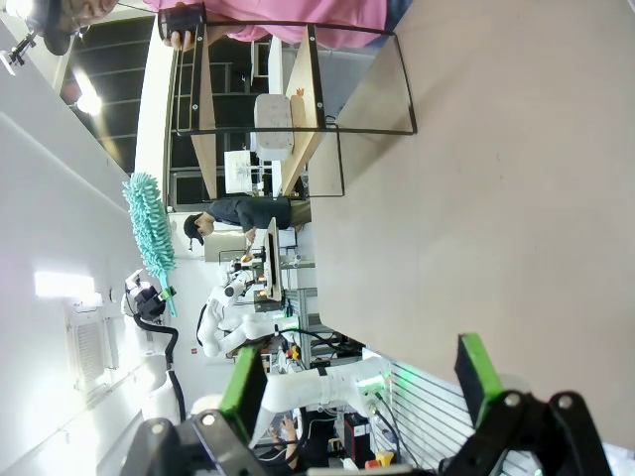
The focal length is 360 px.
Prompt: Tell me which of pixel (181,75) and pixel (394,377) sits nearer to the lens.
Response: pixel (394,377)

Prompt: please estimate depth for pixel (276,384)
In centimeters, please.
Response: approx. 98 centimetres

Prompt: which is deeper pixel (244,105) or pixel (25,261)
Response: pixel (244,105)

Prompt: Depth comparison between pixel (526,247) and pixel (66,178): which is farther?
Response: pixel (66,178)

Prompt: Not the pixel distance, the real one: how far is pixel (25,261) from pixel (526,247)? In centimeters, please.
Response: approx. 270 centimetres

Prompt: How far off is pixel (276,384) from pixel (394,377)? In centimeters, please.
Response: approx. 33 centimetres

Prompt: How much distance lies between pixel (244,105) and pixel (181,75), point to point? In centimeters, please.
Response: approx. 131 centimetres

